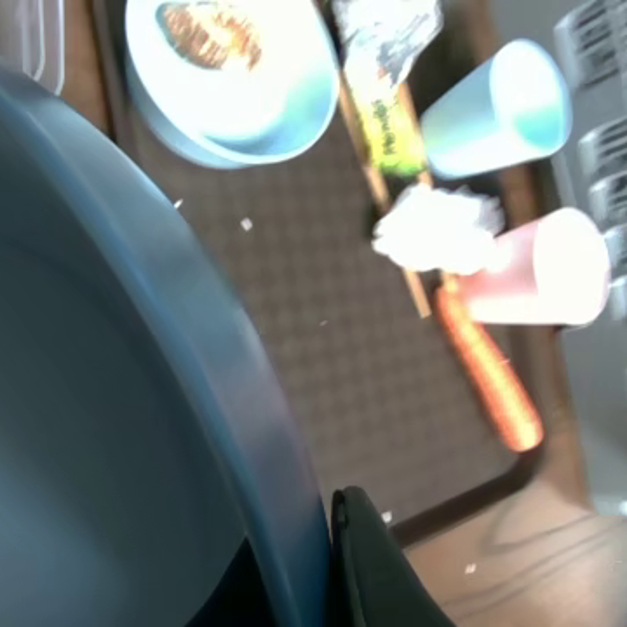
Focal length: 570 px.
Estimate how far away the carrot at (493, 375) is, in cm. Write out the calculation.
Real size ~ 13.7 cm
Opposite edges: (444, 283), (531, 446)
Apparent size = sqrt((531 - 444)**2 + (446 - 283)**2) = 185 px
Distance = focal length * real size / apparent size = 570 * 13.7 / 185 = 42.2 cm
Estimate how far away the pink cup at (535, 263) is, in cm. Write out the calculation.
Real size ~ 6.7 cm
Opposite edges: (534, 322), (536, 219)
Apparent size = sqrt((536 - 534)**2 + (322 - 219)**2) = 103 px
Distance = focal length * real size / apparent size = 570 * 6.7 / 103 = 37.1 cm
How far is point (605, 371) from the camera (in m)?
0.465
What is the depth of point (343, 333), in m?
0.369
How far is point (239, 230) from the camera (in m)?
0.336
